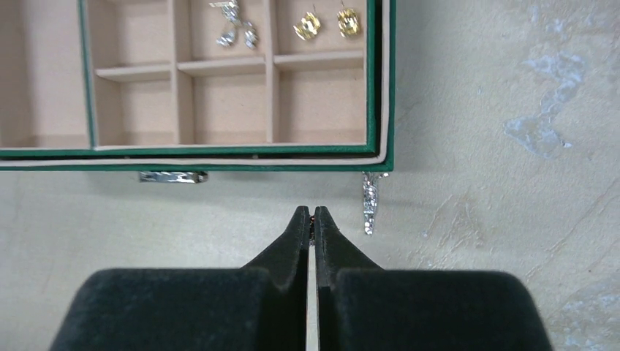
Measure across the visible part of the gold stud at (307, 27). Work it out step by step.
Actual size ≈ 1.3 cm
Endpoints: (299, 36), (317, 17)
Size in the image = √((317 - 299)² + (36 - 17)²) = 26 px
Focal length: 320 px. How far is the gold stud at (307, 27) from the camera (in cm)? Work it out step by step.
Depth = focal length · actual size / size in the image = 320 · 1.3 / 26 = 16.0 cm
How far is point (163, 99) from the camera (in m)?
0.175
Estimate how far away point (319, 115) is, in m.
0.162
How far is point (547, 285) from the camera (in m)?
0.189
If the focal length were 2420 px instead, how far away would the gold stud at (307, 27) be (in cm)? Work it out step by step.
Depth = focal length · actual size / size in the image = 2420 · 1.3 / 26 = 121.0 cm
